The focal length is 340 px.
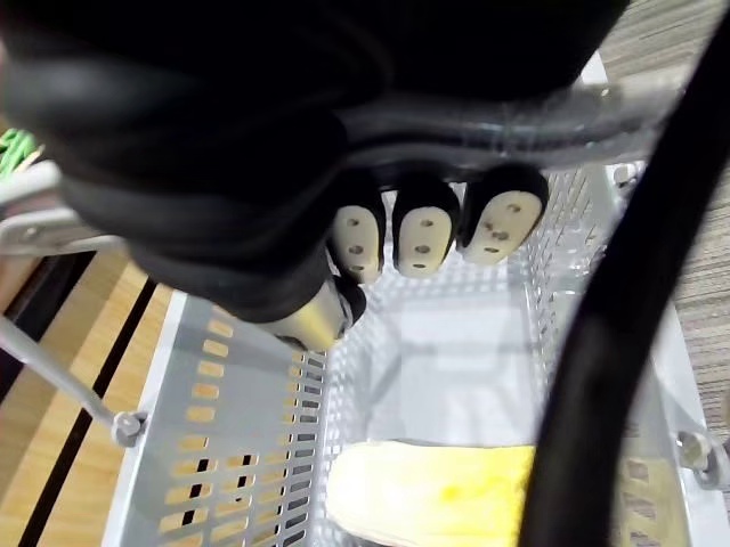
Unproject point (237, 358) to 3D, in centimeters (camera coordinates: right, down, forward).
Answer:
(-8.7, 5.3, 25.3)

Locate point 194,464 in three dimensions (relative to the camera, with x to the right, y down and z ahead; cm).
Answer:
(-9.9, 10.9, 21.1)

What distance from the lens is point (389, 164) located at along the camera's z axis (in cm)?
8.0

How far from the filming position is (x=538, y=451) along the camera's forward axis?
0.284 ft

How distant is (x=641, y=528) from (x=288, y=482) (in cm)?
23.8

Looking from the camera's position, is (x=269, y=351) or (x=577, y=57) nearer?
(x=577, y=57)

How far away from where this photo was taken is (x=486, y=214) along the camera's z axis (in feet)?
0.28

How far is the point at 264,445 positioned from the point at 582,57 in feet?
0.95

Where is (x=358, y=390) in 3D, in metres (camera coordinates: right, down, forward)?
(0.002, 0.106, 0.353)

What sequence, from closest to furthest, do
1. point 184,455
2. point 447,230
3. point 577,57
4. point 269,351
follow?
point 577,57, point 447,230, point 184,455, point 269,351

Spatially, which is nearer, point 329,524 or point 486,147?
point 486,147

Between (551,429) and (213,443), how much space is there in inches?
8.35

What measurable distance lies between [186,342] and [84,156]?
0.19 metres

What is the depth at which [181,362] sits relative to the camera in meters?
0.21

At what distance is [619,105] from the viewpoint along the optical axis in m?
0.07

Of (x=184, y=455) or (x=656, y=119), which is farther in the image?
(x=184, y=455)

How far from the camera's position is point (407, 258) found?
10.3 centimetres

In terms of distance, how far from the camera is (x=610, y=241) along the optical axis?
0.233ft

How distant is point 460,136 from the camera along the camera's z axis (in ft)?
0.24

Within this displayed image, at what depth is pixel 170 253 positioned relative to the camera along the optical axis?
6.2 centimetres

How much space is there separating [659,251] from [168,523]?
248 mm

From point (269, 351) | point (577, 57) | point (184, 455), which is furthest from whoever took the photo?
point (269, 351)

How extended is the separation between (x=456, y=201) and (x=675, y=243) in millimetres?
43
